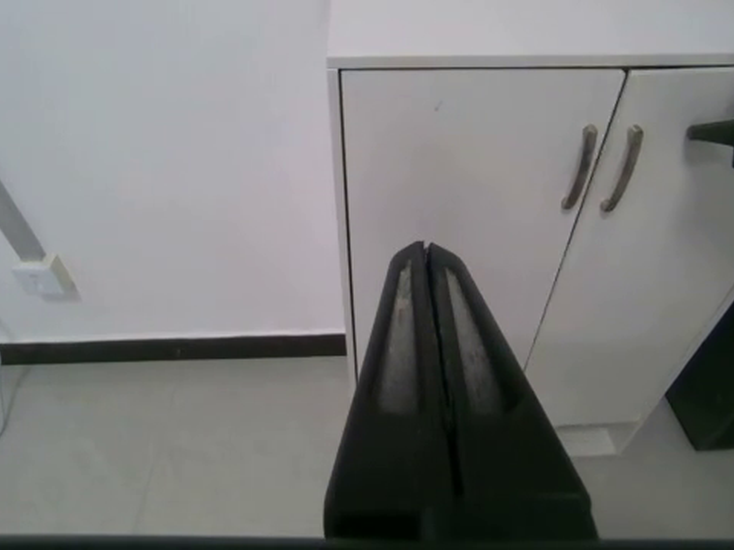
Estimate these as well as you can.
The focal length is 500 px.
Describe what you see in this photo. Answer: A dark gripper points forward into a room with a plain white wall and a pale floor. A white two-door cabinet stands on the right, and a small white box is fixed to the wall on the left. Some dark objects are partly in view at the right edge.
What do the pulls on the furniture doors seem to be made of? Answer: They seem to be made of metal.
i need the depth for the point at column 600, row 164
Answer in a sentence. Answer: It's 50.6 centimetres away.
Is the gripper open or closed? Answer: It looks closed.
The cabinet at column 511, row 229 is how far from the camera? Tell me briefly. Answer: 56.0 centimetres, roughly.
